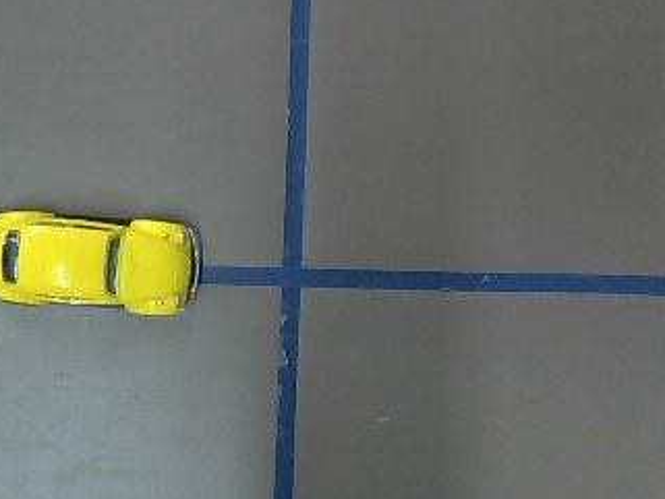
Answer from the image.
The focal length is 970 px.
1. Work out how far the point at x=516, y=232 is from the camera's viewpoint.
514 mm
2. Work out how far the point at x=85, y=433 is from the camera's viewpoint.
494 mm
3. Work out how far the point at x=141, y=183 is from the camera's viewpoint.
489 mm
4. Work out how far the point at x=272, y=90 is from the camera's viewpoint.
493 mm
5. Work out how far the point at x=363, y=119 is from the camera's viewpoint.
499 mm
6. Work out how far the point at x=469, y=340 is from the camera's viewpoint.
514 mm
